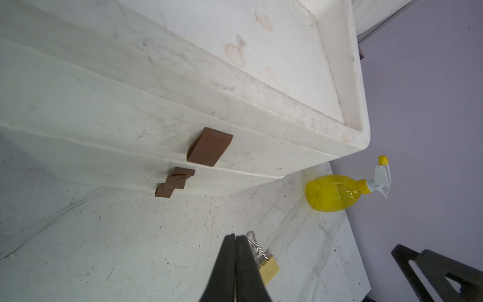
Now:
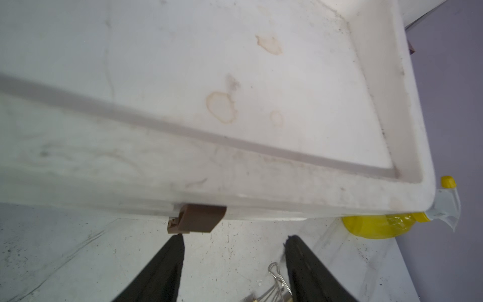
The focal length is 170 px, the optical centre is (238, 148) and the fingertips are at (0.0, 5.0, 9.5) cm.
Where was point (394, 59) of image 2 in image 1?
[348, 50]
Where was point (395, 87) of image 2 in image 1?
[347, 69]
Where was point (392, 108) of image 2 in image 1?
[345, 84]
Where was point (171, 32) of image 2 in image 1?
out of view
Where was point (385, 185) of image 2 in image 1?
[339, 126]
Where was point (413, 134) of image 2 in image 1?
[358, 101]
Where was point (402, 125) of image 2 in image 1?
[351, 96]
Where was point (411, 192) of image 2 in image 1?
[355, 135]
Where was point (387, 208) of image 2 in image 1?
[340, 139]
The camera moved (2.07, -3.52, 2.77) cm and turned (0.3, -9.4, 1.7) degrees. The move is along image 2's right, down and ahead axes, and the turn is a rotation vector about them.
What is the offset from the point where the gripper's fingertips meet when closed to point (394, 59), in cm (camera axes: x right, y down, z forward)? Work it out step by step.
In image 1: (348, 50)
Lens distortion: small, but non-square pixels can throw off triangulation
Depth by eye ≈ 13.0 cm
Right of the camera ≈ 12.1 cm
Down from the camera ≈ -6.4 cm
Offset = (right, down, depth) − fingertips = (12.1, -6.4, 13.0) − (0.0, 5.0, 9.5) = (12.1, -11.4, 3.5) cm
If I closed now, would that point be between the fingertips? no
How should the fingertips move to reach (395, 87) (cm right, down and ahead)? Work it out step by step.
In image 1: (347, 69)
Lens distortion: small, but non-square pixels can throw off triangulation
Depth by eye ≈ 12.6 cm
Right of the camera ≈ 11.7 cm
Down from the camera ≈ -4.2 cm
Offset = (right, down, depth) − fingertips = (11.7, -4.2, 12.6) − (0.0, 5.0, 9.5) = (11.7, -9.2, 3.1) cm
If I closed now, would that point be between the fingertips? no
